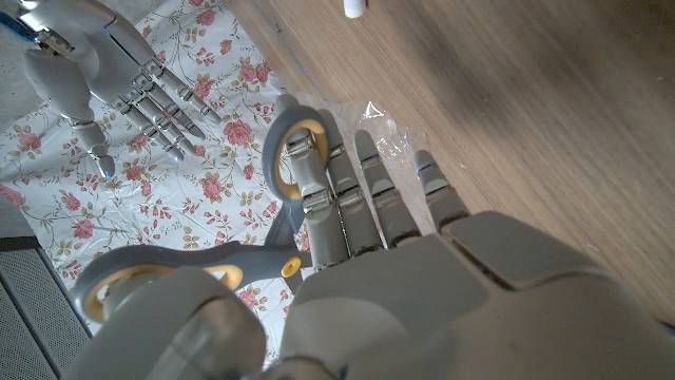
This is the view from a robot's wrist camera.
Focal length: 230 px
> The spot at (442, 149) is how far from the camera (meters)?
Approximately 0.234 m.
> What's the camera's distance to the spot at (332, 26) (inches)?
Approximately 10.8 in.
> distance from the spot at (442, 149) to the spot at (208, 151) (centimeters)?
Approximately 71.8 cm.
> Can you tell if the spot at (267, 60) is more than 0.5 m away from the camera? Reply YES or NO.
YES.
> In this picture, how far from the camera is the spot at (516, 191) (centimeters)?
Approximately 18.4 cm.
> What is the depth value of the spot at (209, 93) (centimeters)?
Approximately 77.3 cm.
